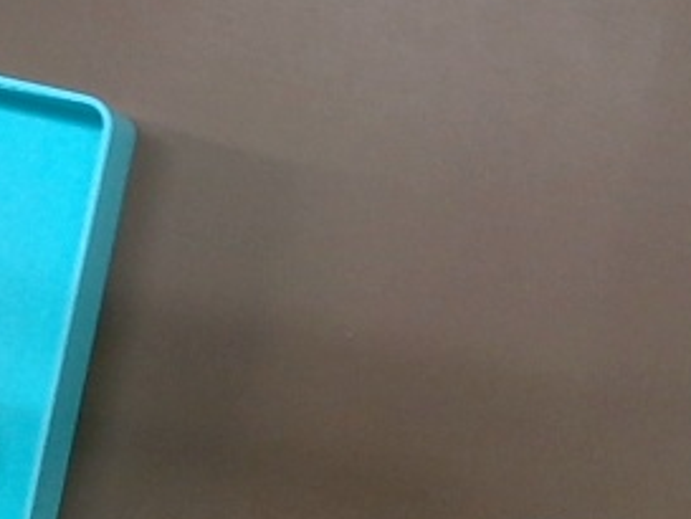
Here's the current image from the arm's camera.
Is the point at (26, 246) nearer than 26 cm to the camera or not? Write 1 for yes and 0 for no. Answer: 0
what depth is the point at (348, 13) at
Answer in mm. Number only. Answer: 587
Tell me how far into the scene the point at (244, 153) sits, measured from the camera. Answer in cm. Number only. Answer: 59.8
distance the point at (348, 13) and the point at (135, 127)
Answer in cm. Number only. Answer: 14.8
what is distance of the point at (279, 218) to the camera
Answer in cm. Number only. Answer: 60.2
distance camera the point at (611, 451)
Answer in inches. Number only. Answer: 24.2
